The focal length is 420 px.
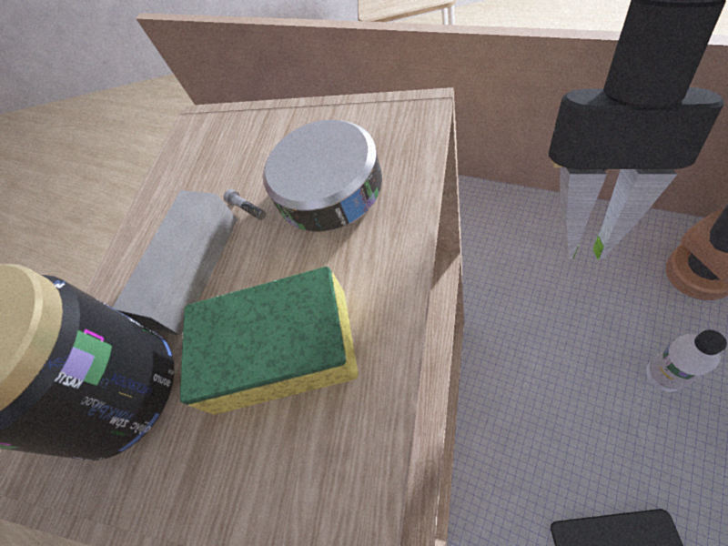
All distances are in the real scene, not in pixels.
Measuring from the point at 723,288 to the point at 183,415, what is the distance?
2.647 feet

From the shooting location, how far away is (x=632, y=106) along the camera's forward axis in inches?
13.19

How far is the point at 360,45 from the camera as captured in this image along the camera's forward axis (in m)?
0.76

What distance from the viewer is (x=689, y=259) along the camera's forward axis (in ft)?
2.33

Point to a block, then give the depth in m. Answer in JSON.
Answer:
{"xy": [177, 261], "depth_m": 0.287}

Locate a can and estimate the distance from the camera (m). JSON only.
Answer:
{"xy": [323, 175], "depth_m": 0.293}

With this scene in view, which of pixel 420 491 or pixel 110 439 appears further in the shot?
pixel 420 491

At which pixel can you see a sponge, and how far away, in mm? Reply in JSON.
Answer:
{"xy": [267, 343], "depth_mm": 239}

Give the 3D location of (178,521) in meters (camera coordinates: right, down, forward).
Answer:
(-0.103, 0.139, 0.237)

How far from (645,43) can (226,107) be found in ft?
1.16

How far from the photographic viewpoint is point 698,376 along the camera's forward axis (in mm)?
583

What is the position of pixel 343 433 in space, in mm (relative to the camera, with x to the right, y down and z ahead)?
(-12, 91, 240)

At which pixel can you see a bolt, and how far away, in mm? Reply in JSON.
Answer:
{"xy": [243, 204], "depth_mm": 332}

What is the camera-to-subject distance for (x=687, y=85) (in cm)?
31.9

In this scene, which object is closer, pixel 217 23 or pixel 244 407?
pixel 244 407

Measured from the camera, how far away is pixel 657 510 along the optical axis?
586mm

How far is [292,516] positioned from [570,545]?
545 millimetres

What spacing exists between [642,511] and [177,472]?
2.091ft

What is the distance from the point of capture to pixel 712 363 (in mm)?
557

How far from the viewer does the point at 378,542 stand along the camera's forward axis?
0.21 m

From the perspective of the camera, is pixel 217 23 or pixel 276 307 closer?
pixel 276 307
